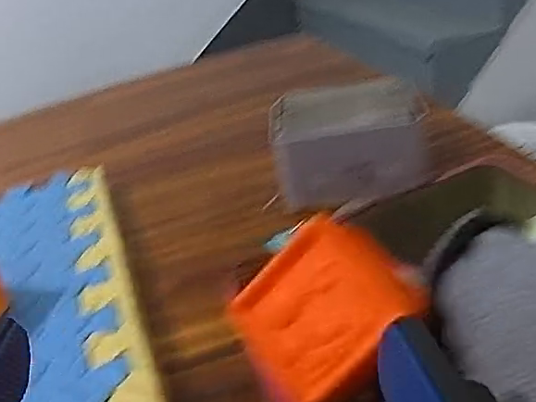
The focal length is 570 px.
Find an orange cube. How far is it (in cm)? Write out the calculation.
Pixel: (314, 313)
Edges: (266, 373), (386, 253)
Size in the image = √((386 − 266)² + (373 − 253)²) = 170 px
Real size ≈ 6.3 cm
Depth = focal length × real size ÷ size in the image = 570 × 6.3 ÷ 170 = 21.1 cm
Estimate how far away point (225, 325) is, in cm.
32.0
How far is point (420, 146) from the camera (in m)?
0.38
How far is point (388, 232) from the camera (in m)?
0.29
